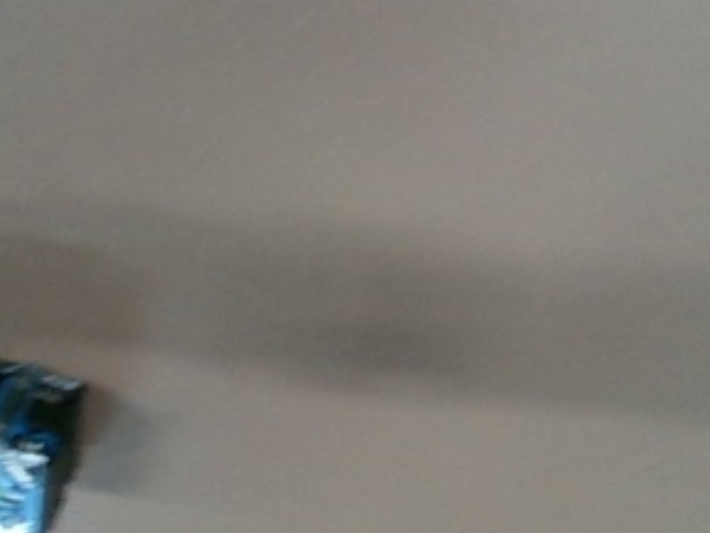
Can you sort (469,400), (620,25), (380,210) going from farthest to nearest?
(469,400) → (380,210) → (620,25)

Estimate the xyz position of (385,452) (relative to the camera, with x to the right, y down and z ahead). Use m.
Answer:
(0.007, 0.044, 0.235)

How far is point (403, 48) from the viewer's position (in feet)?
0.596

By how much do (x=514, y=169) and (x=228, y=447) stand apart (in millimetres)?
102

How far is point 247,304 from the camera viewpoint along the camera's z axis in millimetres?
217

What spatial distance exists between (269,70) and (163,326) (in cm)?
7.0

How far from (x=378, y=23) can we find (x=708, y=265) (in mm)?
82

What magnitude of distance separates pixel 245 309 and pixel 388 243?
37 mm

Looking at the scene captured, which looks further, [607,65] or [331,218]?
[331,218]

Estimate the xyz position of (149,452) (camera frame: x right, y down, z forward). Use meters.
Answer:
(-0.053, 0.048, 0.244)

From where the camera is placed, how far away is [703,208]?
194 millimetres

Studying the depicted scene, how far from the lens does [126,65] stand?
0.617 feet

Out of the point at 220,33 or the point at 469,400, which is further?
the point at 469,400

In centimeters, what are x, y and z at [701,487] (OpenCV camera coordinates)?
(7.7, 4.9, 23.0)

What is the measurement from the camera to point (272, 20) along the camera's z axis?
0.181m

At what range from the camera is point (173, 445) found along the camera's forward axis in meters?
0.242

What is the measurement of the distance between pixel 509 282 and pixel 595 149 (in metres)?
0.034

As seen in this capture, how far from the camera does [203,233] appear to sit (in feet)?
0.682

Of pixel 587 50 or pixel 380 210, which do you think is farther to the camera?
pixel 380 210

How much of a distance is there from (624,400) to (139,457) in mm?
119

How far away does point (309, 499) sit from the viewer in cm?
24.6

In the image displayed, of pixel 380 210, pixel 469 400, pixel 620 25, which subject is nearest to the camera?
pixel 620 25

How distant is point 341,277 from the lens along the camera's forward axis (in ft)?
0.689
